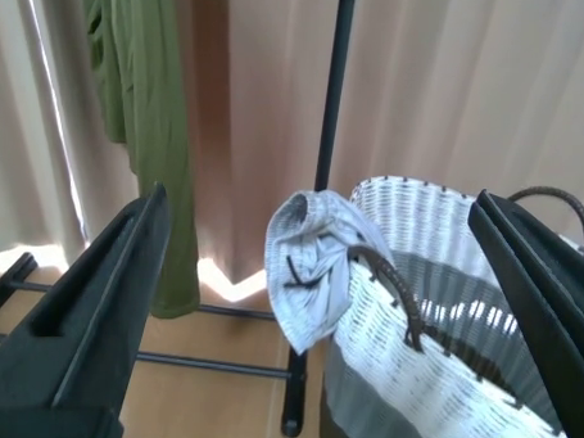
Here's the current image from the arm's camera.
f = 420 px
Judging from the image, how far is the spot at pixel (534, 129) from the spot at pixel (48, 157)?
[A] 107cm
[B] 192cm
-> A
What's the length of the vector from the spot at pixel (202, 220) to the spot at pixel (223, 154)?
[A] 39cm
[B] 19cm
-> B
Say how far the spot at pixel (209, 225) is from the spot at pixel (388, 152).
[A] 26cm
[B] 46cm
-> B
